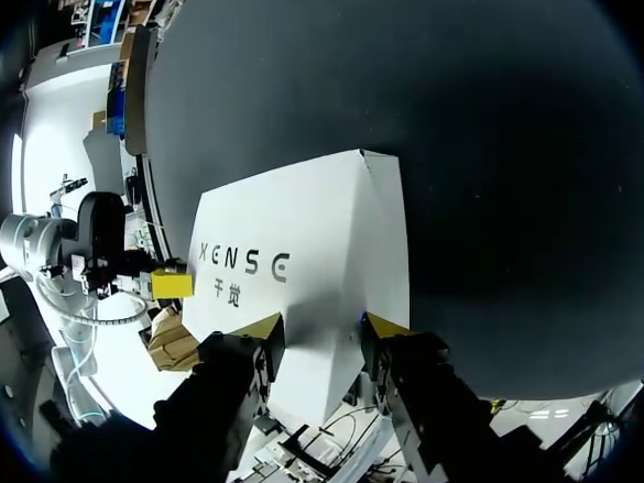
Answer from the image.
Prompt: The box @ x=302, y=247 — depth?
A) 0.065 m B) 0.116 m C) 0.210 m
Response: B

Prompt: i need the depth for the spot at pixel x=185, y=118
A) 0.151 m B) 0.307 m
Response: B

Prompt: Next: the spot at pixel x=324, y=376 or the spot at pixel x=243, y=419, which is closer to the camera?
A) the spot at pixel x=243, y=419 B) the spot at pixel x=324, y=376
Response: A

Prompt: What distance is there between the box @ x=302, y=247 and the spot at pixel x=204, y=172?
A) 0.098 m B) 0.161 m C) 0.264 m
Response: C

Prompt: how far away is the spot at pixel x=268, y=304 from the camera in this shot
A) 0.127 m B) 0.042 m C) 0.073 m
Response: A

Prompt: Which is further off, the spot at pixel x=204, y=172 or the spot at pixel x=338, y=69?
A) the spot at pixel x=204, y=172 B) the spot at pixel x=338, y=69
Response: A

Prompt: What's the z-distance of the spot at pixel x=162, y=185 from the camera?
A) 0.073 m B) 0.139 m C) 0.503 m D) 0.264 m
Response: C

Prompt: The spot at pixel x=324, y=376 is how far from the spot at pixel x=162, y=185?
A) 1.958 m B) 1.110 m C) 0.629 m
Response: C

